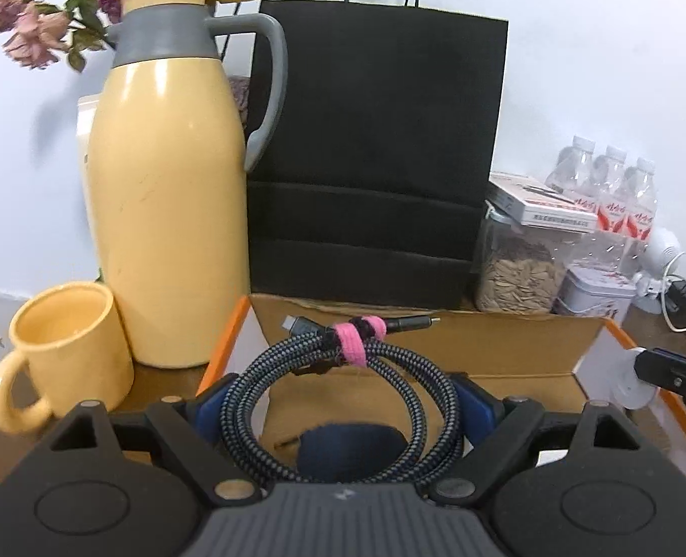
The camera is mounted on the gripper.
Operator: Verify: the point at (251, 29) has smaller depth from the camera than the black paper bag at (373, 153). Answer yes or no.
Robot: yes
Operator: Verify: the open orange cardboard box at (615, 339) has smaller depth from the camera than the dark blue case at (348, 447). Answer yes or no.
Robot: no
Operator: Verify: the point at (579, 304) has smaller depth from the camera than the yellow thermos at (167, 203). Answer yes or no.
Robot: no
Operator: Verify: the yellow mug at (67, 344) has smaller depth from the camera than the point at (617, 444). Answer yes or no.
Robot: no
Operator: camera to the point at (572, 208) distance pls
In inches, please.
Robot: Approximately 13.0 inches.
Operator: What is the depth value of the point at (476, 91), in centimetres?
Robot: Somewhere near 31.7 centimetres.
